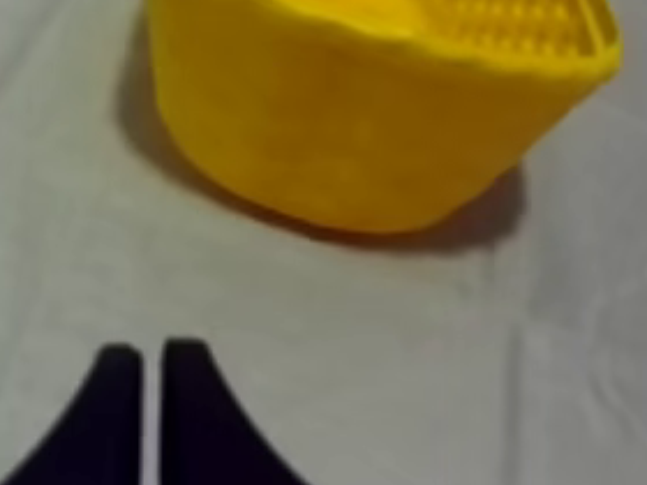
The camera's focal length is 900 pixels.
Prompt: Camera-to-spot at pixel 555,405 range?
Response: 34.3 centimetres

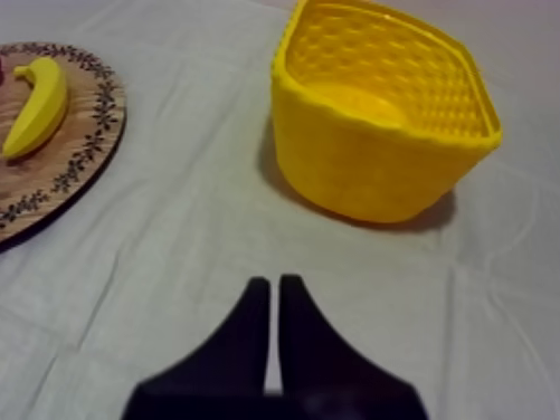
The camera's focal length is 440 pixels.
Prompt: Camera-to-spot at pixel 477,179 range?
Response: 42.3 centimetres

